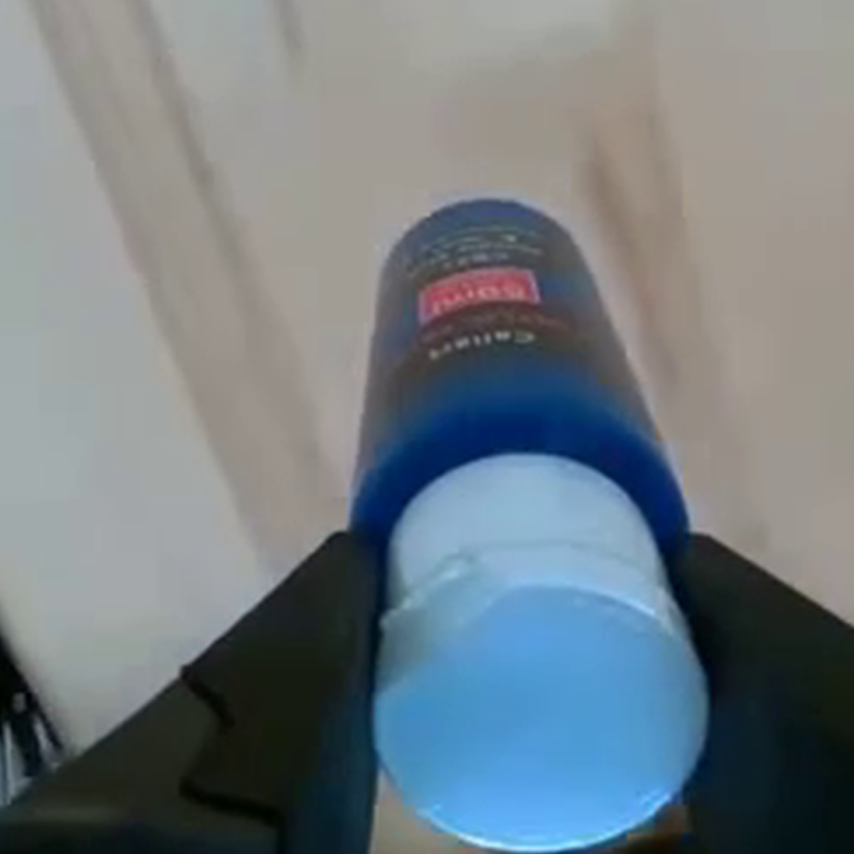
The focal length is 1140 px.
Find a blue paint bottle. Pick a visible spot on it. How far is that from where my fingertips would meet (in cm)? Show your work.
Where the fingertips would meet: pixel (536, 584), depth ≈ 10.9 cm
Blue paint bottle: pixel (519, 505), depth ≈ 9.4 cm
Ahead = object depth - fingertip depth = 9.4 - 10.9 = -1.5 cm
Right of the fingertips ≈ -0.3 cm
Down from the fingertips ≈ -0.9 cm
Straight-line distance = √(ahead² + right² + down²) = √((-1.5)² + (-0.3)² + (-0.9)²) = 1.8 cm
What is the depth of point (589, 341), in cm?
12.5
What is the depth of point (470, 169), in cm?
24.6
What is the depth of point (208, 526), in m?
0.275
